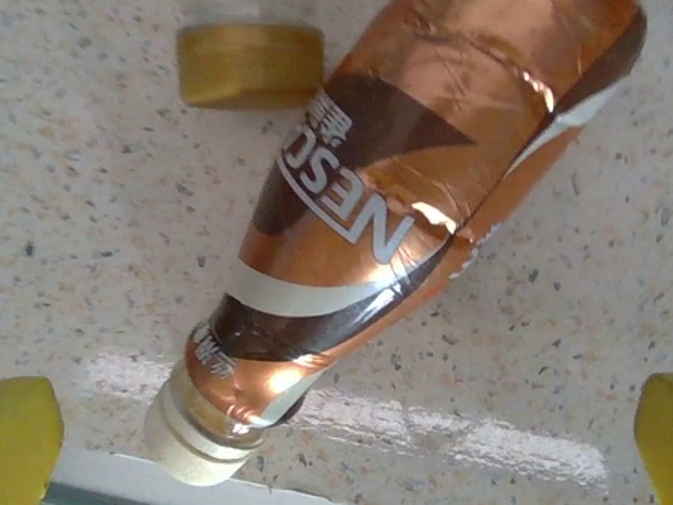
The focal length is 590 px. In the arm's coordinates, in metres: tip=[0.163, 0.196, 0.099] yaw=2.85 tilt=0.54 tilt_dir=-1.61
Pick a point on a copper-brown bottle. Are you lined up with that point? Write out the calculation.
Copper-brown bottle: pixel (411, 170)
Spot straight below the gripper: (375, 348)
Offset right in the picture ≈ 0.010 m
Offset up in the picture ≈ 0.040 m
Picture right, in the arm's axes = (cos(yaw), sin(yaw)) = (cos(2.85), sin(2.85)) = (-0.958, 0.287)
Picture up, in the arm's axes = (-sin(yaw), cos(yaw)) = (-0.287, -0.958)
Move = offset right · picture right + offset up · picture up = 0.010 · (-0.958, 0.287) + 0.040 · (-0.287, -0.958) = (-0.021, -0.035) m
Target = tip + move = (0.163, 0.196) + (-0.021, -0.035) = (0.142, 0.161) m
Length of the move = √((-0.021)² + (-0.035)²) = 0.041 m
Lined up (within 0.02 m)? 0.041 ≥ 0.02, so no
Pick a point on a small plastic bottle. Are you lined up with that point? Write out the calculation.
Small plastic bottle: pixel (366, 231)
Spot straight below the gripper: (375, 348)
Offset right in the picture ≈ 0.000 m
Offset up in the picture ≈ 0.027 m
Picture right, in the arm's axes = (cos(yaw), sin(yaw)) = (cos(2.85), sin(2.85)) = (-0.958, 0.287)
Picture up, in the arm's axes = (-sin(yaw), cos(yaw)) = (-0.287, -0.958)
Move = offset right · picture right + offset up · picture up = 0.000 · (-0.958, 0.287) + 0.027 · (-0.287, -0.958) = (-0.008, -0.026) m
Target = tip + move = (0.163, 0.196) + (-0.008, -0.026) = (0.155, 0.170) m
Length of the move = √((-0.008)² + (-0.026)²) = 0.027 m
Lined up (within 0.02 m)? 0.027 ≥ 0.02, so no
